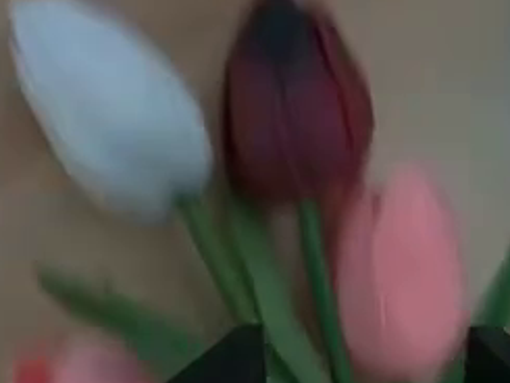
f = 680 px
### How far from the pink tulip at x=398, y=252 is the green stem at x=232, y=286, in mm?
It's about 38 mm.

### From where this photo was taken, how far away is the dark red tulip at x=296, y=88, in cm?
I'd estimate 14.3 cm.

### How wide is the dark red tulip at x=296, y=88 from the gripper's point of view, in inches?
Approximately 1.2 in.

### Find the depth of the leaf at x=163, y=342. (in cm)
Approximately 14.3 cm.

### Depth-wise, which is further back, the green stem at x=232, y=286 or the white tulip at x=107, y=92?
The green stem.

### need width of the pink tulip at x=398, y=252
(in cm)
Looks like 3.0 cm.

